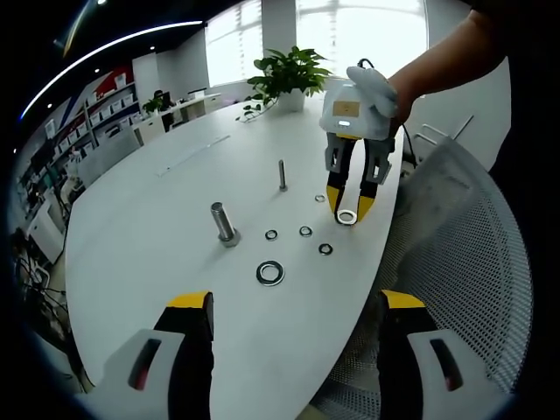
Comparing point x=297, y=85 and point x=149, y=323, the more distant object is point x=297, y=85.
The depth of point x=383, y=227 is 26.8 centimeters.
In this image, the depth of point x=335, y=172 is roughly 24.6 centimeters.
